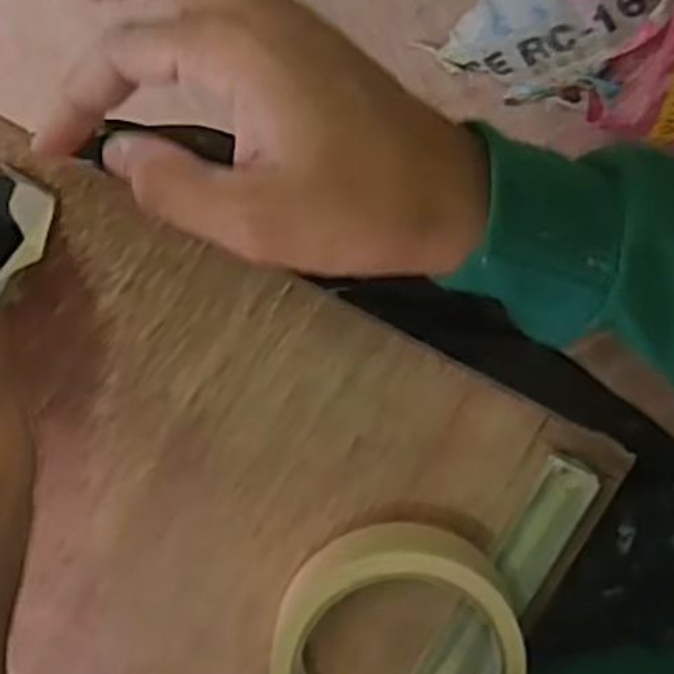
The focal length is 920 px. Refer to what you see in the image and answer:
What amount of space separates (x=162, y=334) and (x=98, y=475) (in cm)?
6.0

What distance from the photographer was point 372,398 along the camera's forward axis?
1.225 feet

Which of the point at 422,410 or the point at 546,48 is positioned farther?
the point at 546,48

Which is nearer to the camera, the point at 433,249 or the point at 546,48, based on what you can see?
the point at 433,249

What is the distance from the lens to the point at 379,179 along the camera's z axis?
269 mm

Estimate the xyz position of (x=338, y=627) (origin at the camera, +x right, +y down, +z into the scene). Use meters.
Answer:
(0.002, 0.117, 0.408)

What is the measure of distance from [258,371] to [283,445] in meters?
0.031

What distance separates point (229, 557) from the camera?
0.385m

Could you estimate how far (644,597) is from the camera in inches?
16.51

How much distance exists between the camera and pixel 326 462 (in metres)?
0.376

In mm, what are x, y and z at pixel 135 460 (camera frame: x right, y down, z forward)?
(-74, 44, 371)

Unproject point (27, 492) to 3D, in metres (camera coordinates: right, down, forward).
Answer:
(-0.089, 0.043, 0.293)

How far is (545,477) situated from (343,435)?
0.274ft

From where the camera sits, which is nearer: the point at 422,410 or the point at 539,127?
the point at 422,410

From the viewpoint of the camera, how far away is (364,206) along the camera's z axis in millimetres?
273

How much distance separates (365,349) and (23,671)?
180mm

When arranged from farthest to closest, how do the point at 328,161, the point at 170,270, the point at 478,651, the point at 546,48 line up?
the point at 546,48, the point at 478,651, the point at 170,270, the point at 328,161

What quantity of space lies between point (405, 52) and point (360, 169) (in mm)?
542

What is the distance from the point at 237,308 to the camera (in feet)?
1.163

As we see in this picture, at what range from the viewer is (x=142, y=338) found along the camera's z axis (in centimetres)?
35.5

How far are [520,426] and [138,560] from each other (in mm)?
157

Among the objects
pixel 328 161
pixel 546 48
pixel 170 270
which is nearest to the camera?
pixel 328 161

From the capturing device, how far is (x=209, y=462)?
14.67 inches
